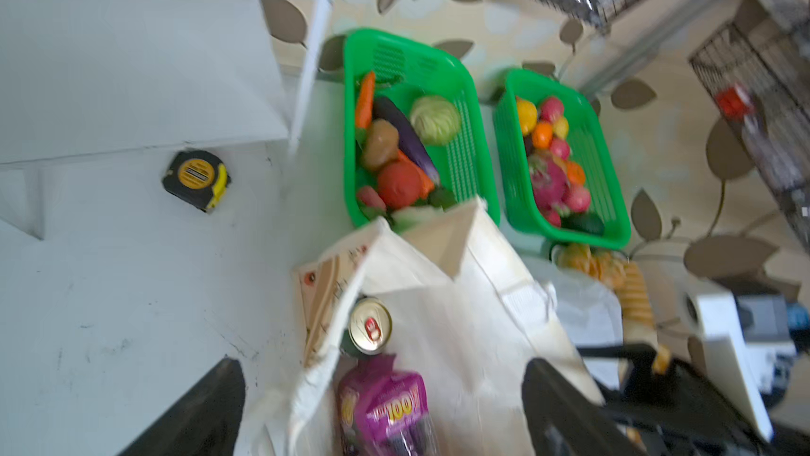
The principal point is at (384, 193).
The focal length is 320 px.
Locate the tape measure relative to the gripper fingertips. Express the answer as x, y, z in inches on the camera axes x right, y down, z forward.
(-10.0, -2.8, 13.2)
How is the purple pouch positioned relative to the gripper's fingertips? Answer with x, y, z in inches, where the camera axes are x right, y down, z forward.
(0.1, 6.5, 8.7)
